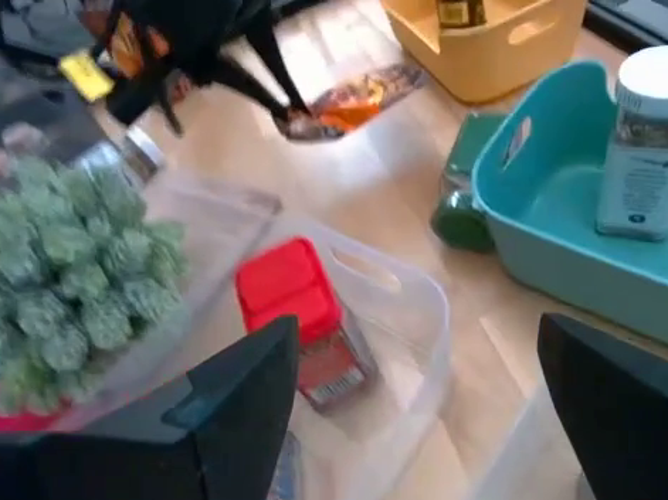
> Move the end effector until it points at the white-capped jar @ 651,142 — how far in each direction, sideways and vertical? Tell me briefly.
5.3 inches right and 1.0 inches up, then it's aligned.
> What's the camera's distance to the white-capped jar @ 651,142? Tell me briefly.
It's roughly 9.5 inches from the lens.
